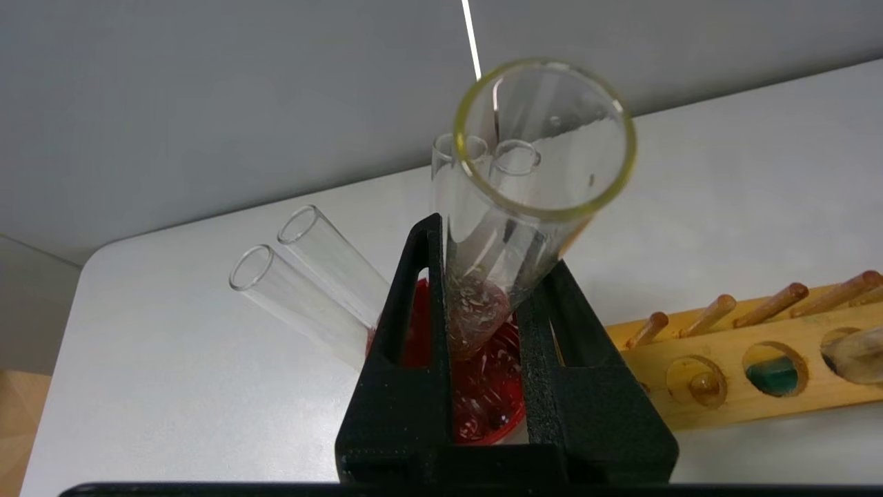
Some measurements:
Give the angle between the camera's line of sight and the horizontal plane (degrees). 62
